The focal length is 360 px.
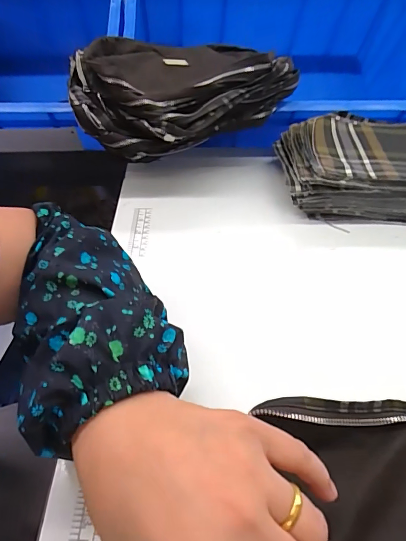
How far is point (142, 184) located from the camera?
0.499 m

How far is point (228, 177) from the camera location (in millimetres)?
514

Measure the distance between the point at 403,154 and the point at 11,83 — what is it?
2.560 ft

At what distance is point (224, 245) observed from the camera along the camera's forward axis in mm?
457

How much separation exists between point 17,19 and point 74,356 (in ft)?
2.653

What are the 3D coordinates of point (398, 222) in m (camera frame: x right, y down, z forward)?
(0.241, -0.061, 0.451)

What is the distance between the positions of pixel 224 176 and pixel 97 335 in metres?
0.371

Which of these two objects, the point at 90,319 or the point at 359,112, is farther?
the point at 359,112

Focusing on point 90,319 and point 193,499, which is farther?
point 90,319

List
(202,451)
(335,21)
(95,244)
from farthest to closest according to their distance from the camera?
(335,21), (95,244), (202,451)

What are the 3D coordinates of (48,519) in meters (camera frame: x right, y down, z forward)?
(-0.097, 0.155, 0.223)

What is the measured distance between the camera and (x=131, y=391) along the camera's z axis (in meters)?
0.192

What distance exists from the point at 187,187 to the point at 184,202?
35 millimetres

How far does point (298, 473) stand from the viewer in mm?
188

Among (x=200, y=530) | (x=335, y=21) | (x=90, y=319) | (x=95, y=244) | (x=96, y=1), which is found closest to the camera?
(x=200, y=530)

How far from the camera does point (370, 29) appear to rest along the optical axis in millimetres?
779

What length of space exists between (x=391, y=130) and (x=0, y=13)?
2.489ft

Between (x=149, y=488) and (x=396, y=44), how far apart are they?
85.9cm

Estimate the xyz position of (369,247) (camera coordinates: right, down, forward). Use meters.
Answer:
(0.195, -0.028, 0.429)

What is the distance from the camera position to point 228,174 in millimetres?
519

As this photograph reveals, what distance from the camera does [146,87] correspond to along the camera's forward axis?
17.34 inches

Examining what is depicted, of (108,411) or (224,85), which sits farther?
(224,85)

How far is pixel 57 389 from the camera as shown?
0.185 m
